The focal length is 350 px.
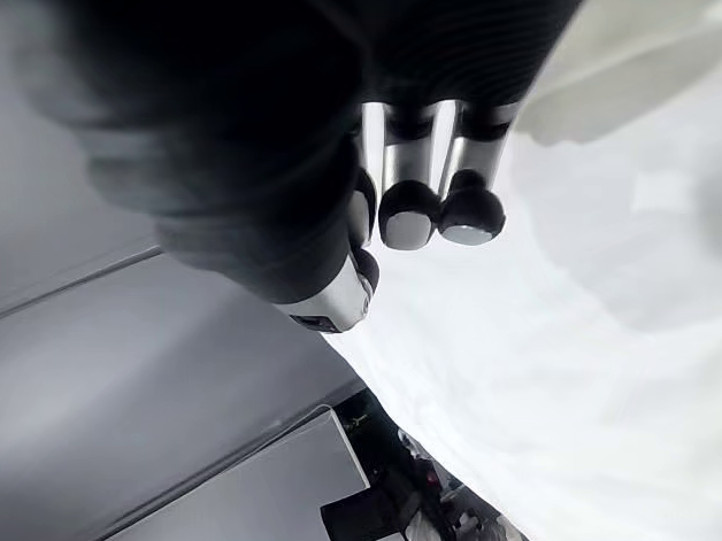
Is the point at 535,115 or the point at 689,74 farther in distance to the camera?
the point at 535,115

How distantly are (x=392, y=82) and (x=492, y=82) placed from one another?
2.2 centimetres

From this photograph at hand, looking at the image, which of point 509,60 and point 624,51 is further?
point 624,51

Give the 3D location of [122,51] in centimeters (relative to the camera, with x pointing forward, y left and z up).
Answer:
(3.7, 2.5, 2.3)

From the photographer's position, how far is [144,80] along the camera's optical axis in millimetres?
38

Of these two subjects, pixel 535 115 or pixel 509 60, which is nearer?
pixel 509 60

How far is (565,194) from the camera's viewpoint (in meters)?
0.159

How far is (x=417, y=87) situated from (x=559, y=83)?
0.098m

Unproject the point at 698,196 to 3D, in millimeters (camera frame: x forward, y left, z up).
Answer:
(121, -115, 25)

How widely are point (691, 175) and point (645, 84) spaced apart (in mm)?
34

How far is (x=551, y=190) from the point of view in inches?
6.39

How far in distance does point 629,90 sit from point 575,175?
3.6 centimetres

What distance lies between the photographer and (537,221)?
174mm

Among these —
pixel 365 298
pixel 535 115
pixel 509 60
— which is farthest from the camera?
pixel 535 115

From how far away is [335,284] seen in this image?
0.078 m

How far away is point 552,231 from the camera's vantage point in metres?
0.170

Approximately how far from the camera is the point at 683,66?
110 millimetres

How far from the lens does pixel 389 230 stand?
0.393ft

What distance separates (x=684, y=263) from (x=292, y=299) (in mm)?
149

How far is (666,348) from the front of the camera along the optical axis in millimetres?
152

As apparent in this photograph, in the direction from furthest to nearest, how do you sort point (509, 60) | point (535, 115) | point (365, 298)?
point (535, 115) → point (365, 298) → point (509, 60)

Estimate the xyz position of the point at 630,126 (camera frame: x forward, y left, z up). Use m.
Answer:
(0.128, -0.096, 0.051)
